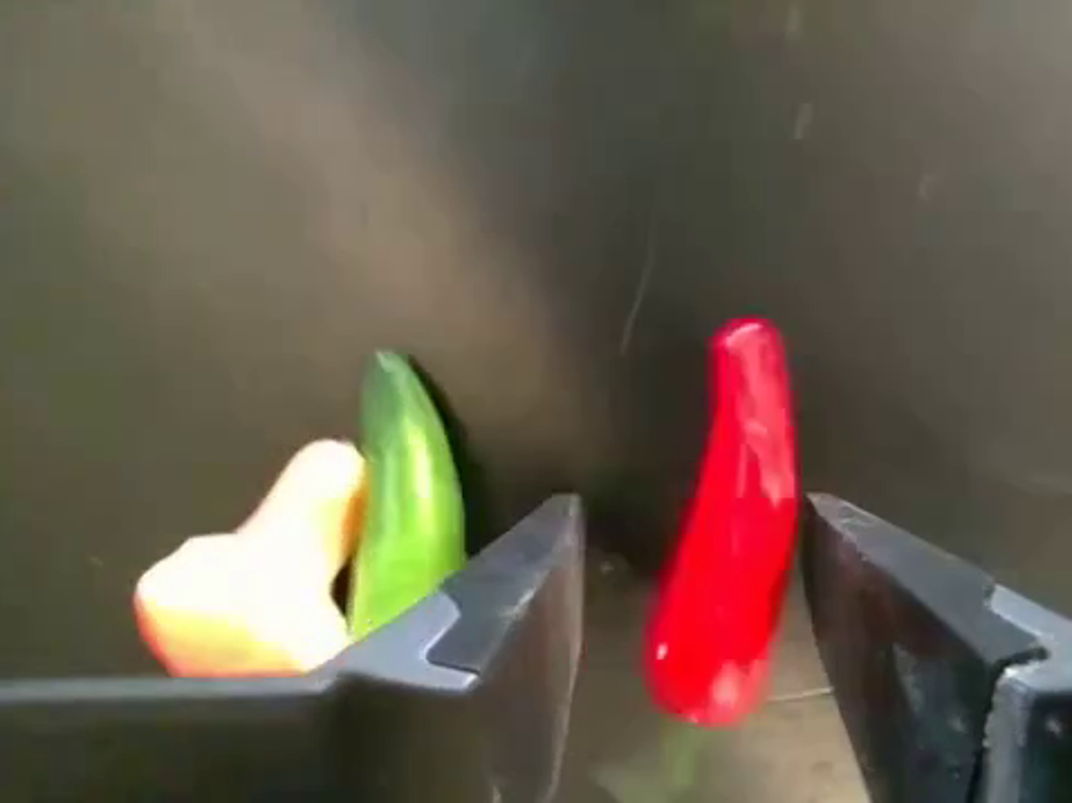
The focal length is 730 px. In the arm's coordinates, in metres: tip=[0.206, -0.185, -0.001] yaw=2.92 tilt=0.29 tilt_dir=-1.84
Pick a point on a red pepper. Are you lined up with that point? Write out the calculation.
Red pepper: pixel (734, 512)
Where the gripper would land: (711, 526)
Offset right in the image ≈ 0.002 m
Offset up in the image ≈ 0.004 m
Image right, in the arm's axes = (cos(yaw), sin(yaw)) = (cos(2.92), sin(2.92)) = (-0.976, 0.220)
Image up, in the arm's axes = (-sin(yaw), cos(yaw)) = (-0.220, -0.976)
Move = offset right * image right + offset up * image up = 0.002 * (-0.976, 0.220) + 0.004 * (-0.220, -0.976) = (-0.003, -0.003) m
Target = tip + move = (0.206, -0.185) + (-0.003, -0.003) = (0.203, -0.188) m
Length of the move = sqrt((-0.003)^2 + (-0.003)^2) = 0.004 m
Lined up (within 0.02 m)? 0.004 < 0.02, so yes
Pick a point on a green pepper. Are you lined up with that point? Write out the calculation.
Green pepper: pixel (404, 501)
Where the gripper would land: (711, 526)
Offset right in the image ≈ -0.045 m
Offset up in the image ≈ 0.004 m
Image right, in the arm's axes = (cos(yaw), sin(yaw)) = (cos(2.92), sin(2.92)) = (-0.976, 0.220)
Image up, in the arm's axes = (-sin(yaw), cos(yaw)) = (-0.220, -0.976)
Move = offset right * image right + offset up * image up = -0.045 * (-0.976, 0.220) + 0.004 * (-0.220, -0.976) = (0.043, -0.014) m
Target = tip + move = (0.206, -0.185) + (0.043, -0.014) = (0.249, -0.199) m
Length of the move = sqrt(0.043^2 + (-0.014)^2) = 0.045 m
Lined up (within 0.02 m)? 0.045 >= 0.02, so no
